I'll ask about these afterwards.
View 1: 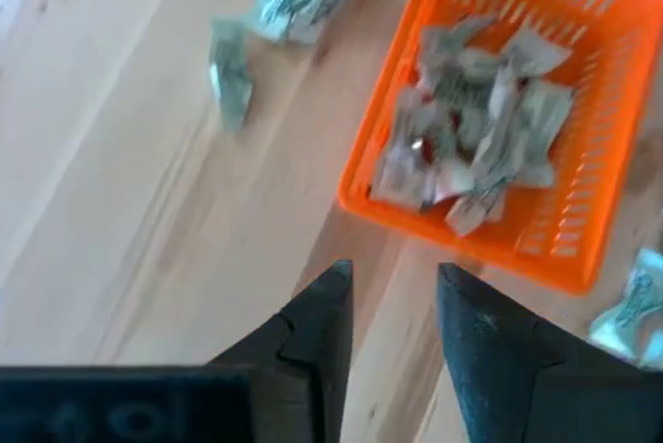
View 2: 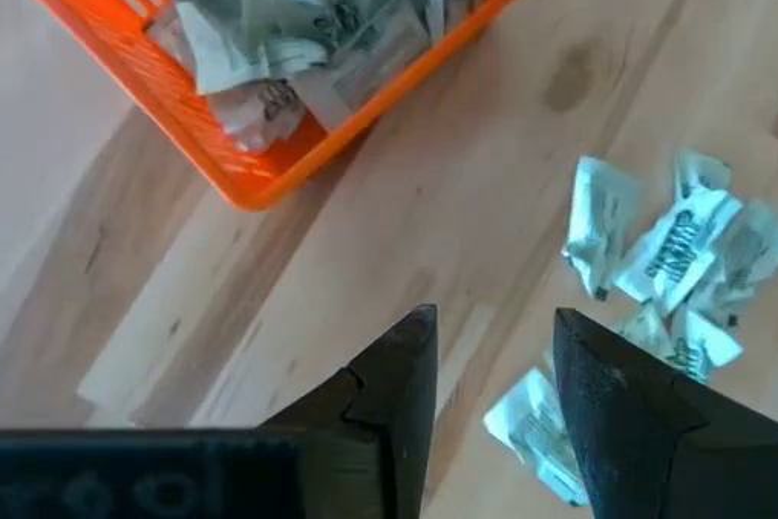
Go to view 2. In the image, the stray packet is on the right.
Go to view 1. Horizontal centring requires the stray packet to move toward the right.
